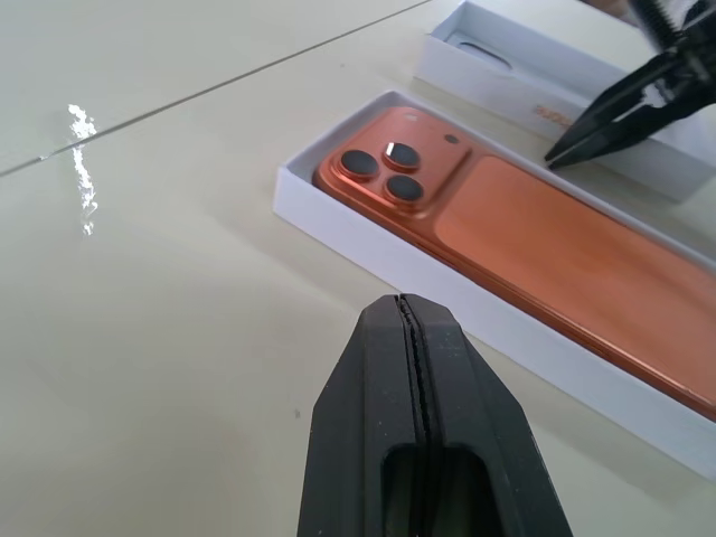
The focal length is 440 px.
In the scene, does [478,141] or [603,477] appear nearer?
[603,477]

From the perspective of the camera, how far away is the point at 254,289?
0.479 feet

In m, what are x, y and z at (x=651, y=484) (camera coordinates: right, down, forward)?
(0.092, 0.068, 0.138)

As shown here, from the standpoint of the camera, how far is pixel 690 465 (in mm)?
147

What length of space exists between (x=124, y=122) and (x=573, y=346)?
0.642 feet

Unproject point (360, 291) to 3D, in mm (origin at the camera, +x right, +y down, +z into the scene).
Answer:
(1, 7, 158)

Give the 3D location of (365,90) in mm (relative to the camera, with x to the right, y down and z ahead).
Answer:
(4, -107, 261)

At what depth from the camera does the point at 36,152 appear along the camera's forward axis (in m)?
0.162

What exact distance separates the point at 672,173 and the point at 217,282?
27.5 cm

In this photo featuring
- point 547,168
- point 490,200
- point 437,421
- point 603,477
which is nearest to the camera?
point 437,421

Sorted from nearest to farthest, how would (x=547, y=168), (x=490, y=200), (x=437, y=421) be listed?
(x=437, y=421) < (x=490, y=200) < (x=547, y=168)

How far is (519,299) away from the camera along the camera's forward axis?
14.7 centimetres

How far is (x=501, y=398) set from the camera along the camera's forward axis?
0.066 meters

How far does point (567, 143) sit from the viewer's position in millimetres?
244

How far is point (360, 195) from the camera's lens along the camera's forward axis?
0.520 ft

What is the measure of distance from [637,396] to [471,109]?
0.660 ft

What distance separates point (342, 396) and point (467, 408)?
1.8 centimetres

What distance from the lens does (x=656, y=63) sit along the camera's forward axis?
0.213 metres

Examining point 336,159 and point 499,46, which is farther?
point 499,46

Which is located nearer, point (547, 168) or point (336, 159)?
point (336, 159)

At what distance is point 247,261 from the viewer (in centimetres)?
15.4

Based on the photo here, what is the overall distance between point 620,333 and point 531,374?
3.2 centimetres

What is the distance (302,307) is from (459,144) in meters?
0.108
